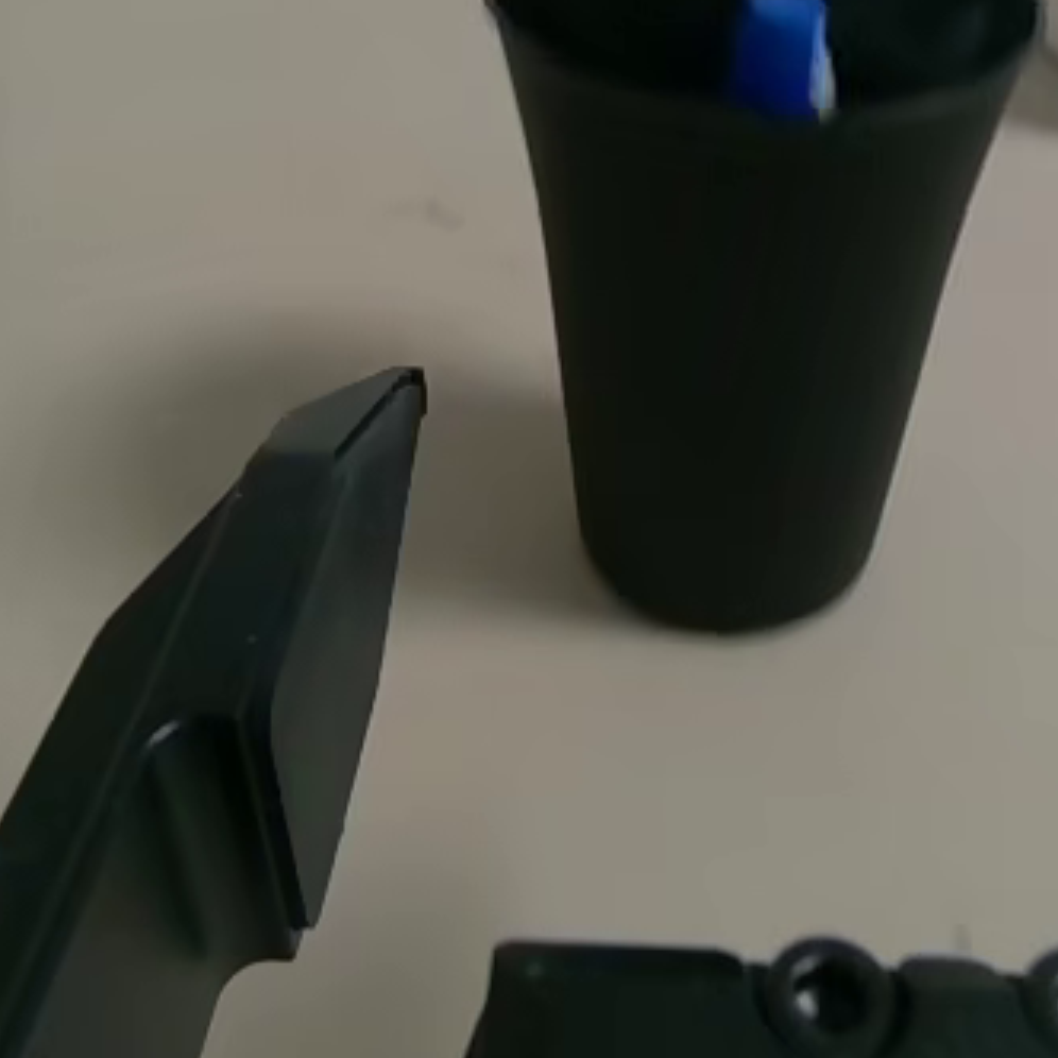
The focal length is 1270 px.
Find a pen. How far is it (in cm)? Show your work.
Position in the image: (785, 46)
Endpoints: (734, 41), (826, 41)
Size in pixels = 826 − 734 = 92 px
Actual size ≈ 1.6 cm
Distance from the camera = focal length × actual size / size in pixels = 1270 × 1.6 / 92 = 22.1 cm
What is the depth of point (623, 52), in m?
0.234
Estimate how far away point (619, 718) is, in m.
0.242
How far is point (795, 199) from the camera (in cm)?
18.4
